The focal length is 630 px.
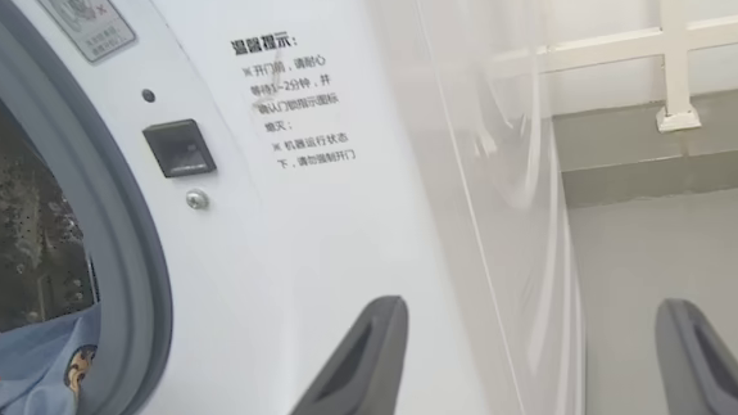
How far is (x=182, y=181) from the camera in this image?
0.268 m

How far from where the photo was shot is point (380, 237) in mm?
230

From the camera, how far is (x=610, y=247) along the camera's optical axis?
896 millimetres

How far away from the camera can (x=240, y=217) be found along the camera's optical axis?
26.7 centimetres

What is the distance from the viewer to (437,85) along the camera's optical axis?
0.766ft

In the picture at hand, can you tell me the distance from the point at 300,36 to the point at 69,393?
0.244m

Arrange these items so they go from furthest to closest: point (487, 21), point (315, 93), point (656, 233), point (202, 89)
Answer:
point (656, 233)
point (487, 21)
point (202, 89)
point (315, 93)

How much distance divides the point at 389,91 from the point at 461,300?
0.088m

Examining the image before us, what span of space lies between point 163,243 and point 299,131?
0.339 ft

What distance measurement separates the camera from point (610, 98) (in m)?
1.028

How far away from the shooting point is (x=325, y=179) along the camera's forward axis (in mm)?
225

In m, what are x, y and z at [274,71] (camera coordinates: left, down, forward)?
(0.029, -0.042, 0.210)

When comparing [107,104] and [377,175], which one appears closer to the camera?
[377,175]

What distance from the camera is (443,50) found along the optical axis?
0.811 feet

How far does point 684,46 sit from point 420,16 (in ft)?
2.698

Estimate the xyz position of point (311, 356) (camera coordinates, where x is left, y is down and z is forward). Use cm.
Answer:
(2.3, 6.2, 27.2)

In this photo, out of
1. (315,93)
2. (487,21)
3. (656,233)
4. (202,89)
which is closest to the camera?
(315,93)

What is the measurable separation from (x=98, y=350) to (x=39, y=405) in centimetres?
4.7

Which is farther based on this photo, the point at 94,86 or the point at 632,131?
the point at 632,131

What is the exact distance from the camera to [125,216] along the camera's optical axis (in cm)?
28.4

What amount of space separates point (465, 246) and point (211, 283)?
114mm

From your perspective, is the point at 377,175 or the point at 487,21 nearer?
the point at 377,175

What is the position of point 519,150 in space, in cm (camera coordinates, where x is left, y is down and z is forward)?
(-9.6, -3.6, 39.9)
